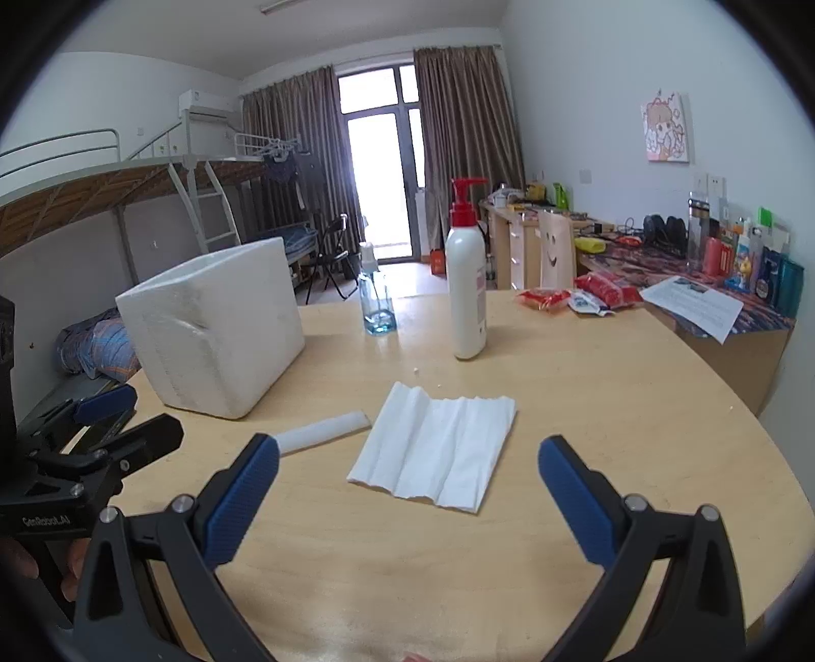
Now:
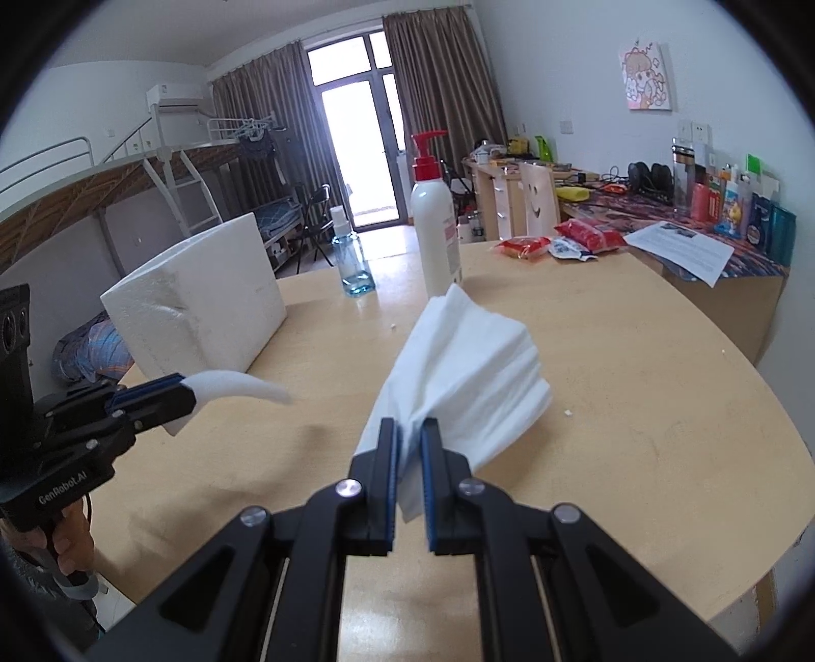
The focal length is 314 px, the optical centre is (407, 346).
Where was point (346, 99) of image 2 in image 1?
[371, 130]
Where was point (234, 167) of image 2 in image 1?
[255, 185]
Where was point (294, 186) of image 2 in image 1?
[312, 212]
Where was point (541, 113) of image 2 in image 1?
[560, 160]
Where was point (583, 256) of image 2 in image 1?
[602, 311]
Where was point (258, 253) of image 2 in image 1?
[283, 281]
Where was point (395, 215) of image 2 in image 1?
[409, 252]
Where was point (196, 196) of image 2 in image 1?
[216, 209]
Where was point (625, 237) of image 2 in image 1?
[641, 292]
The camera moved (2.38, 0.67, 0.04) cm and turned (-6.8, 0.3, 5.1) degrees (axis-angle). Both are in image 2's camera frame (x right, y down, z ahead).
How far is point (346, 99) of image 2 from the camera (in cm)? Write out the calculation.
Match in image 1: (371, 130)
Lens distortion: too large to triangulate
Estimated depth ≈ 273.9 cm
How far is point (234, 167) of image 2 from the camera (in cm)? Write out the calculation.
Match in image 1: (255, 185)
Lens distortion: too large to triangulate
Estimated depth ≈ 303.8 cm
